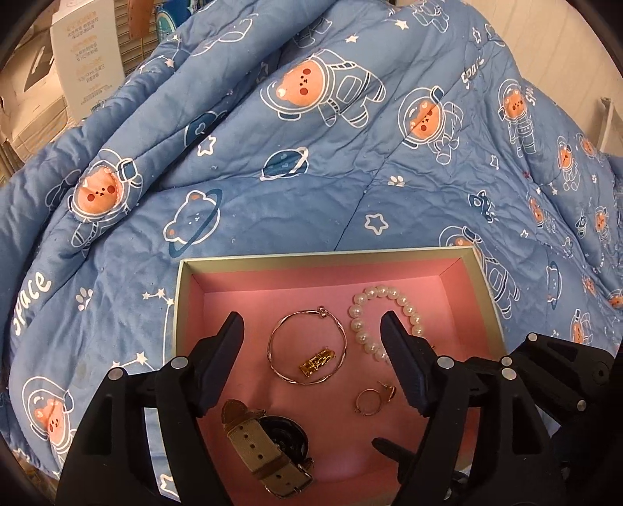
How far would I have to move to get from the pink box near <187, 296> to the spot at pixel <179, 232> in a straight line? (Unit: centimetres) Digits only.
7.5
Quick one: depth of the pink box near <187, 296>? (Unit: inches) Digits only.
4.6
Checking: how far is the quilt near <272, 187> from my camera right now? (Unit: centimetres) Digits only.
20.8
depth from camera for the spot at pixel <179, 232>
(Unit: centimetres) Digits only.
16.9
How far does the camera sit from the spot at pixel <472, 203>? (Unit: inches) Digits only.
9.8
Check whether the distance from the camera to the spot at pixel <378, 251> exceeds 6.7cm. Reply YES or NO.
YES
